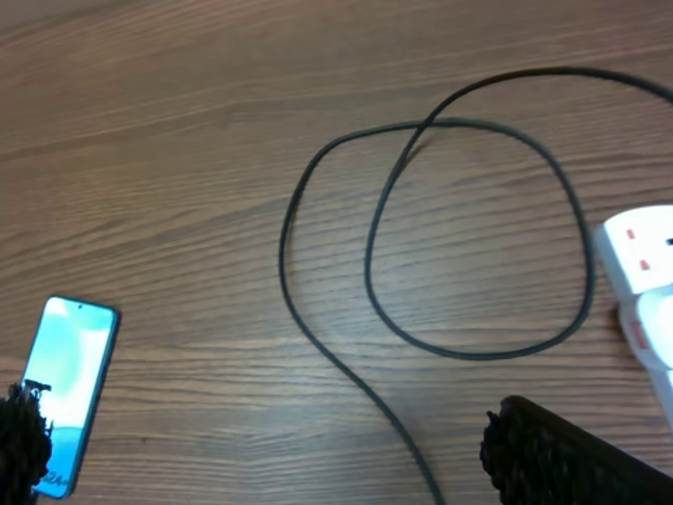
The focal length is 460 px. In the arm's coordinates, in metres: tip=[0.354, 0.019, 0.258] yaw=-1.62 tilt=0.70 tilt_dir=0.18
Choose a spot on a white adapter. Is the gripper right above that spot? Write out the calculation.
White adapter: pixel (659, 244)
Going straight down, the gripper lands at: (344, 382)
Error right in the picture ≈ 0.214 m
Error up in the picture ≈ 0.092 m
Picture right, in the arm's axes = (cos(yaw), sin(yaw)) = (cos(-1.62), sin(-1.62)) = (-0.049, -0.999)
Picture up, in the arm's axes = (-sin(yaw), cos(yaw)) = (0.999, -0.049)
Move = error right × picture right + error up × picture up = 0.214 × (-0.049, -0.999) + 0.092 × (0.999, -0.049) = (0.081, -0.218) m
New position = tip + move = (0.354, 0.019) + (0.081, -0.218) = (0.435, -0.199) m
Length of the move = √(0.081² + (-0.218)²) = 0.233 m
Lined up (within 0.02 m)? 0.233 ≥ 0.02, so no
